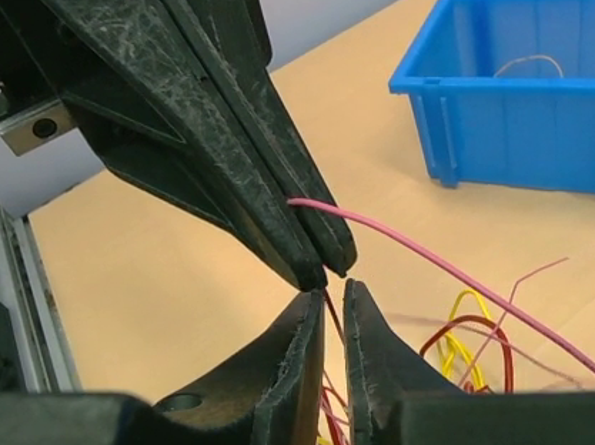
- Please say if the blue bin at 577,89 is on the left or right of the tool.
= right
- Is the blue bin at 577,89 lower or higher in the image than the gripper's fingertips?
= higher
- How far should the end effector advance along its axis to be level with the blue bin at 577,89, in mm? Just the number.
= 233
